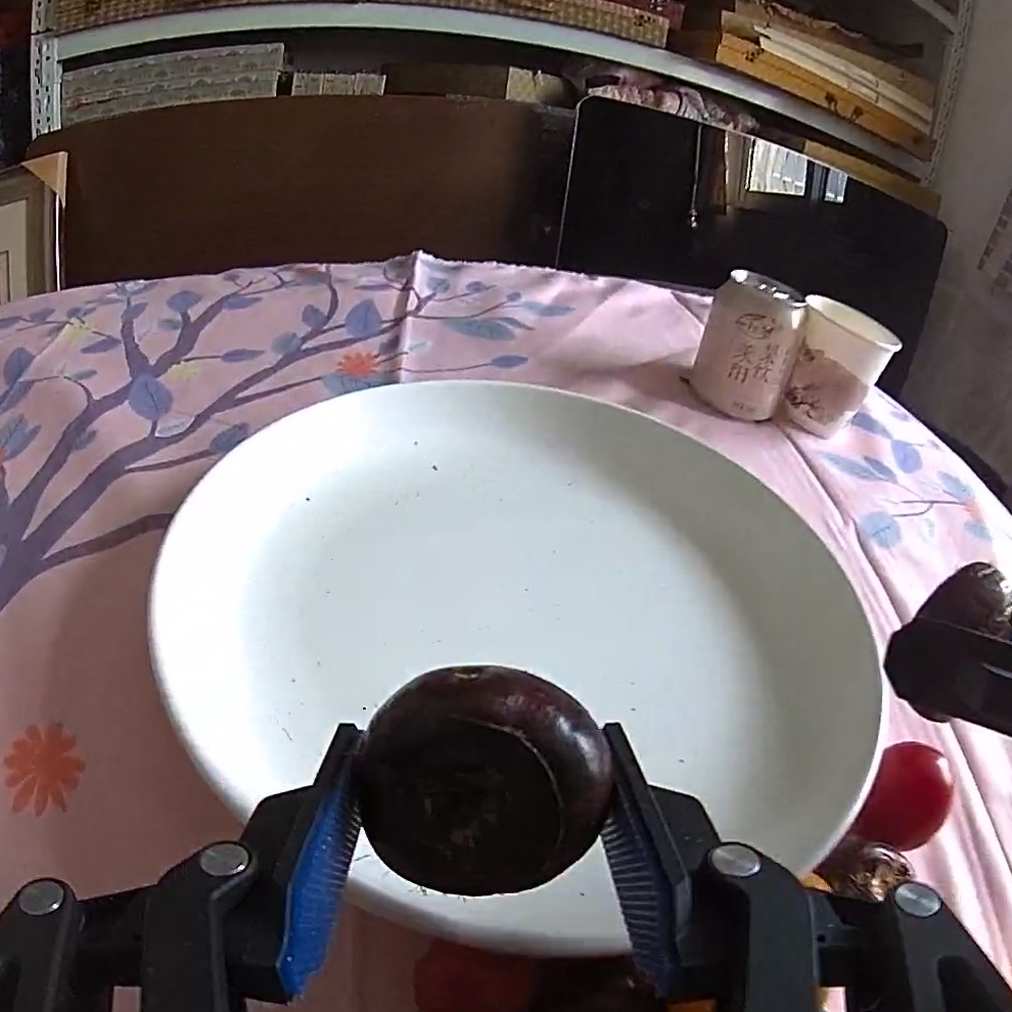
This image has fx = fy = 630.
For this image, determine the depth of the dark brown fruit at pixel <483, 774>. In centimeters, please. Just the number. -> 9.6
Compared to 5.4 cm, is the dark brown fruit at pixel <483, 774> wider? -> no
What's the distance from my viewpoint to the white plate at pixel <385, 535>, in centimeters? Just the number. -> 25.1
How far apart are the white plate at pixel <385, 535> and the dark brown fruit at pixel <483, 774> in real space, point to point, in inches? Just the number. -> 6.6
